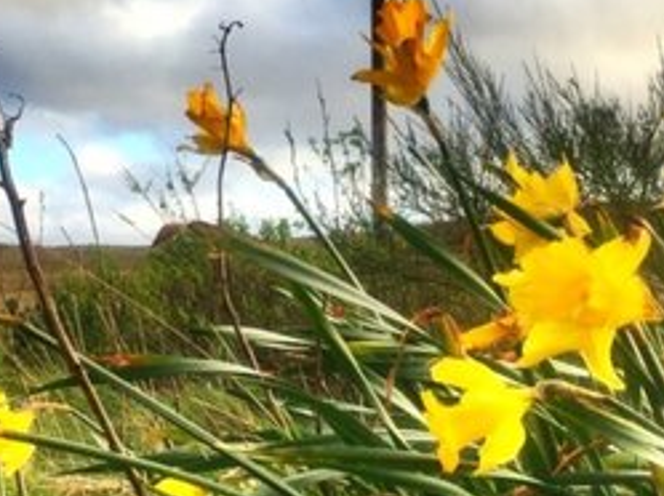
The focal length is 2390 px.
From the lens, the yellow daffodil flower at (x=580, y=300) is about 1.27 m away.
